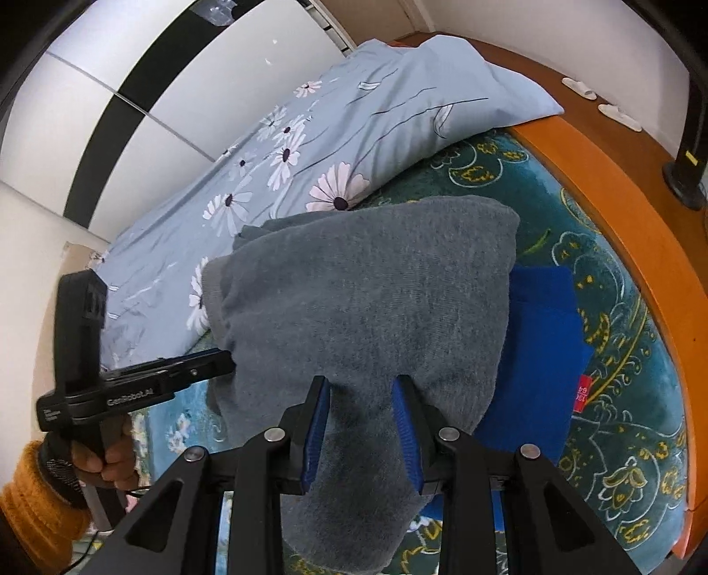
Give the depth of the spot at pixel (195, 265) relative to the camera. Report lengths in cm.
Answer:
71.6 cm
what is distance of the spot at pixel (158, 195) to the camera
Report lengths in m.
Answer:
1.402 m
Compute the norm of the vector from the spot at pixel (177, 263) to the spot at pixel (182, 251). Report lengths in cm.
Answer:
4.9 cm
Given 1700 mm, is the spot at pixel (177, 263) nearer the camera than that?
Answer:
yep
